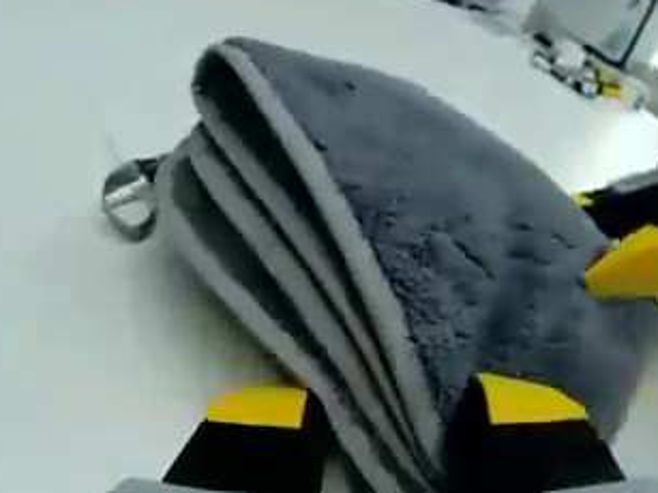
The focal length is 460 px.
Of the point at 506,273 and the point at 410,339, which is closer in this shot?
the point at 410,339

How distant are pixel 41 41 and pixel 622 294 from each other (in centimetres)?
36.8

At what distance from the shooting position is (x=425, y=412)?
98 millimetres

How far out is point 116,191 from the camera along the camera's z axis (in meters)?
0.17

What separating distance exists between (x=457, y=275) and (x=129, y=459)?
10.9 cm

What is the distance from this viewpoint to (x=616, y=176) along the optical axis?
487mm

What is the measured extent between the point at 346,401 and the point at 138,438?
0.199 feet

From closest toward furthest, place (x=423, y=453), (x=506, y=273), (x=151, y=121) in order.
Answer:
(x=423, y=453), (x=506, y=273), (x=151, y=121)

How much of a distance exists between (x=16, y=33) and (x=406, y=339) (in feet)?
1.04

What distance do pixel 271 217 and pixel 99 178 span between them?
0.349 ft

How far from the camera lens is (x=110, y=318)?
137 mm

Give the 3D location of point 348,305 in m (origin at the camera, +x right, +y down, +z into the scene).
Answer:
(0.004, 0.014, 0.108)

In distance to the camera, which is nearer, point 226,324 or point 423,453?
point 423,453

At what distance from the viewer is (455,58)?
0.62 m

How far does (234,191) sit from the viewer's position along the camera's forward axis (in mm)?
124

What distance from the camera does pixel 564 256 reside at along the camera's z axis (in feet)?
0.53

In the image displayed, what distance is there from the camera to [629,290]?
0.17 meters

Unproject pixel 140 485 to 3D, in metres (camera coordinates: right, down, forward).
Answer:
(-0.038, 0.047, 0.075)

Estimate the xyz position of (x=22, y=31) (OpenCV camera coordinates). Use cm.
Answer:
(-22.4, -13.8, 24.1)

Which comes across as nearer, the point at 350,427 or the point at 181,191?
the point at 350,427

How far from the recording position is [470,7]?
3.54m

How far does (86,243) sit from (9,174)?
0.177ft

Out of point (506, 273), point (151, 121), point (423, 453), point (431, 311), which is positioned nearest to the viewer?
point (423, 453)
